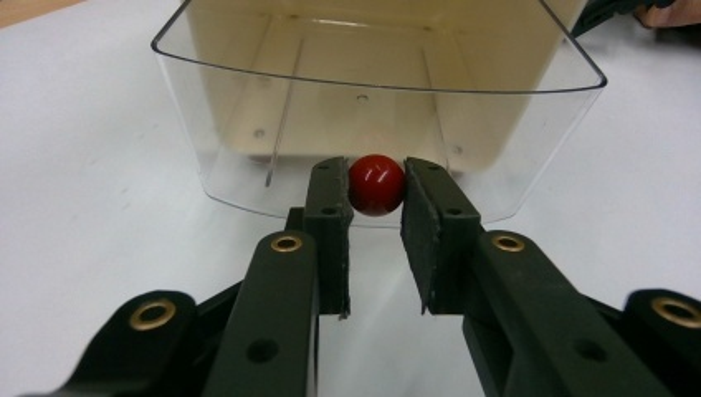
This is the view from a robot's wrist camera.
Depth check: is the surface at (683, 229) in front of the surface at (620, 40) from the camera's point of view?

yes

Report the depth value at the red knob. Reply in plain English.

Looks like 10 cm.

